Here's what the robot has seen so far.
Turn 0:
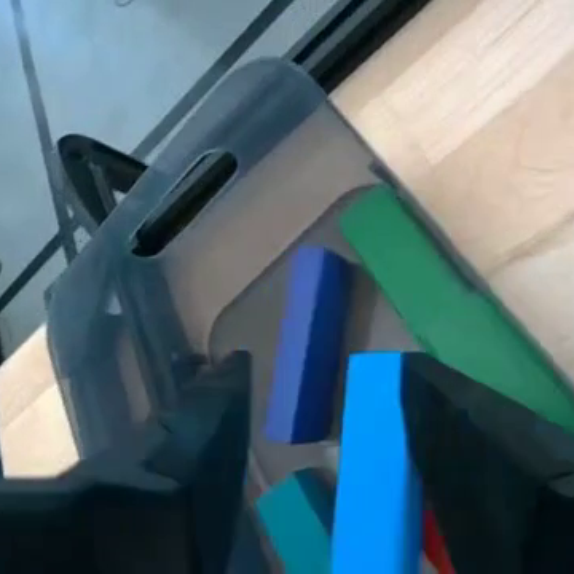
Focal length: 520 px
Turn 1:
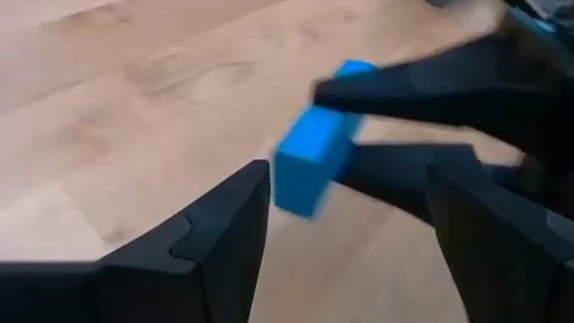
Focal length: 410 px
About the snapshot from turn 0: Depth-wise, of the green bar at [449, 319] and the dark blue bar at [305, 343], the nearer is the green bar.
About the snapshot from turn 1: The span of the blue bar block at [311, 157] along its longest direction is 37 mm.
